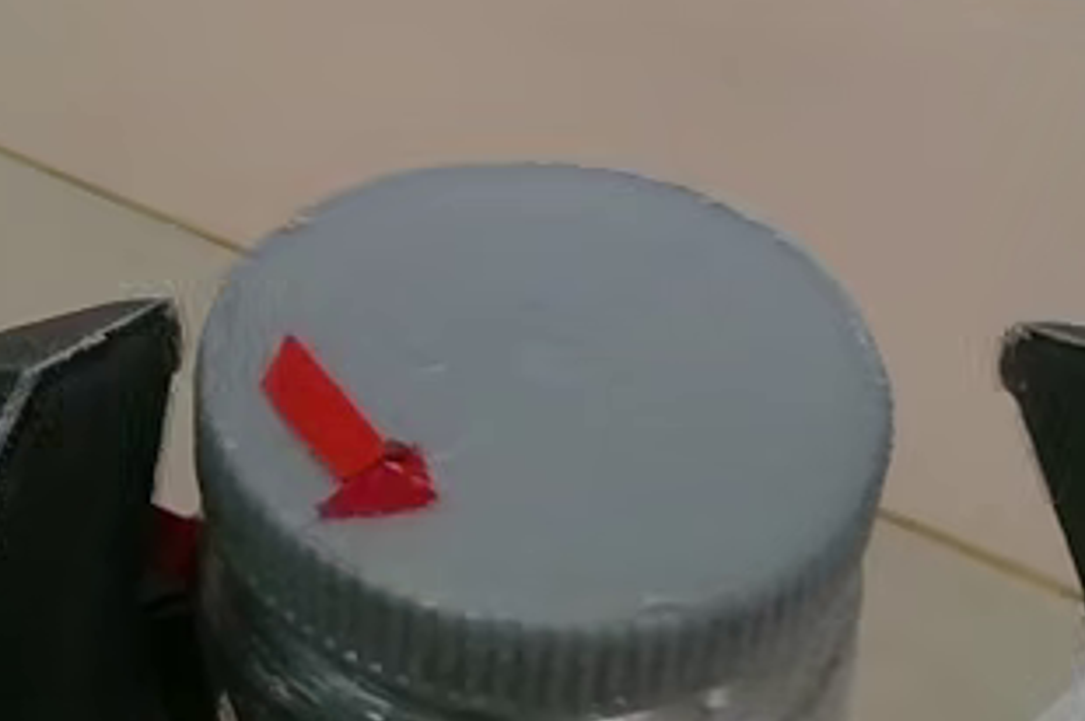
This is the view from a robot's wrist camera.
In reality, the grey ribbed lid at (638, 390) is 1.7 inches wide.
